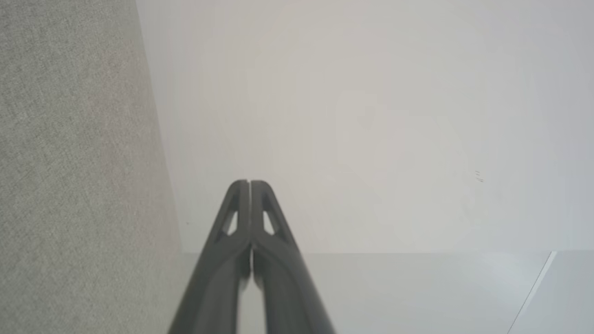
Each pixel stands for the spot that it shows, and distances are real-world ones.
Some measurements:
the spot at pixel [20, 189] / the spot at pixel [40, 312] distance ... 79 millimetres
straight-line distance the spot at pixel [106, 32] to the spot at pixel [53, 64] ... 93 millimetres
closest to lens, the spot at pixel [53, 64] or the spot at pixel [3, 64] ... The spot at pixel [3, 64]
farthest of the spot at pixel [20, 189] and the spot at pixel [106, 32] ... The spot at pixel [106, 32]
range to the spot at pixel [40, 312] ... 194 millimetres
